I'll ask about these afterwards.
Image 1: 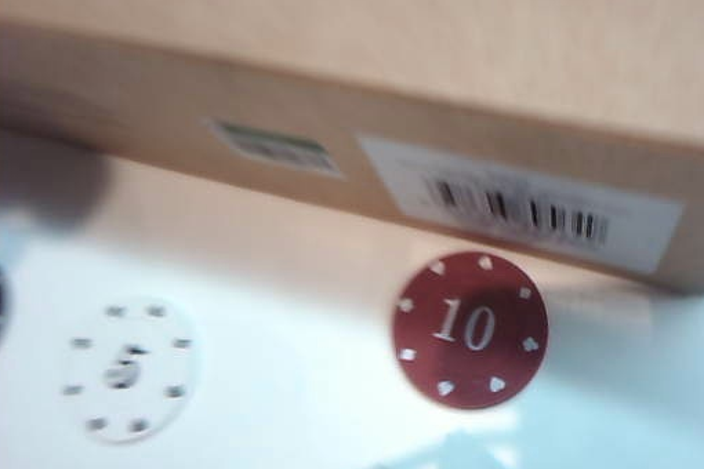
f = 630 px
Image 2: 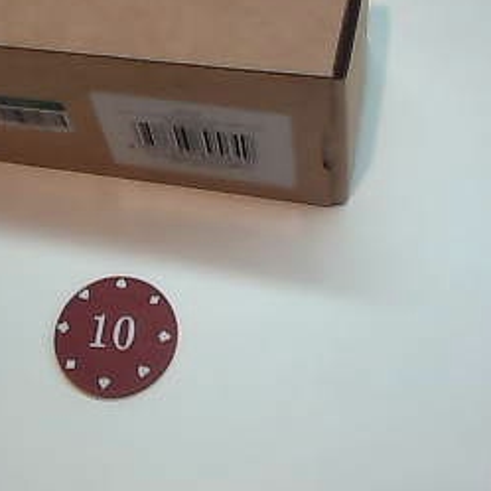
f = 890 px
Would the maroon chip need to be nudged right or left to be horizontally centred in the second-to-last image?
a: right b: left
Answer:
b
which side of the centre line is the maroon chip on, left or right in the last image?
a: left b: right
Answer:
a
